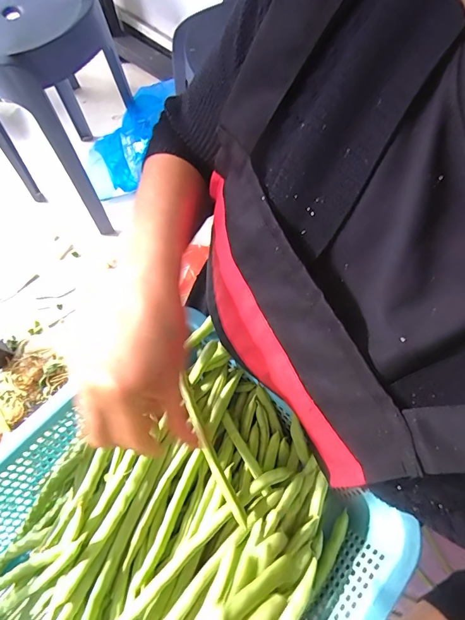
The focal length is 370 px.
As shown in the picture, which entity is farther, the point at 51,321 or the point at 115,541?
the point at 51,321

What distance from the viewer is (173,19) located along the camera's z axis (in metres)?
1.256

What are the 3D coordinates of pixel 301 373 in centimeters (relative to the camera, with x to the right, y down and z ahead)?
(4.6, 4.2, 24.7)

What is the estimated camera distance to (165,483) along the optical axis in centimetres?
32.9

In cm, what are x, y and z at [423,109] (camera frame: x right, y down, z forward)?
(8.5, -9.0, 16.7)

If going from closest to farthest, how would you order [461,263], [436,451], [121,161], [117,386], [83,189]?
[461,263]
[436,451]
[117,386]
[83,189]
[121,161]

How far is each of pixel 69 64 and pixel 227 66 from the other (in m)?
0.575

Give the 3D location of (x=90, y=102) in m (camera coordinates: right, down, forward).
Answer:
(-0.463, -0.675, 1.215)

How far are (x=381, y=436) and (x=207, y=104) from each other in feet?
0.902

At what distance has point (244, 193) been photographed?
25.1 centimetres

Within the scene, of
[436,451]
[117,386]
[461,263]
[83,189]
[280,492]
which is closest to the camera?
[461,263]

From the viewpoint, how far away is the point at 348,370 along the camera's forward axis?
220mm

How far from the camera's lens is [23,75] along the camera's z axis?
634mm

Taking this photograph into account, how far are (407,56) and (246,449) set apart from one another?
29.9 cm

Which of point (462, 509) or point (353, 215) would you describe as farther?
point (462, 509)

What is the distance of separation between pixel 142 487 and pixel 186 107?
33.2 cm

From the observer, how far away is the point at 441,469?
0.194 meters

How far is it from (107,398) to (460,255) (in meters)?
0.208

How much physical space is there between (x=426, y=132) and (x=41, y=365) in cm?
88.0

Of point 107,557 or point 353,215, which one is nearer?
point 353,215

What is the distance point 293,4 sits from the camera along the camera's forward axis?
0.190 m

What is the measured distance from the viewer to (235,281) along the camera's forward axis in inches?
10.76

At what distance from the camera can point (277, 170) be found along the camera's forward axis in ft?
0.752
